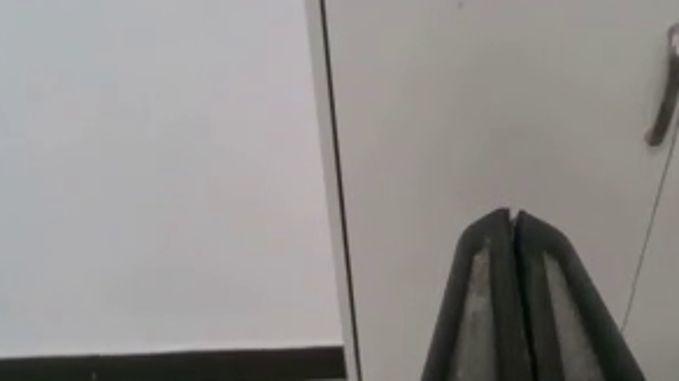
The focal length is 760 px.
The surface at 559,66 and the surface at 663,321: which is further from the camera?
The surface at 663,321.
Give the depth of the cabinet at pixel 510,98 relative to the camera.
51.4 cm.
Which sits in front relative to the camera, the surface at 152,73 or the surface at 189,298?
The surface at 152,73.
Say whether the surface at 447,36 is located less than 38 cm from the camera that shot this.
No.
the surface at 189,138 or the surface at 180,275 nearer to camera
The surface at 189,138.
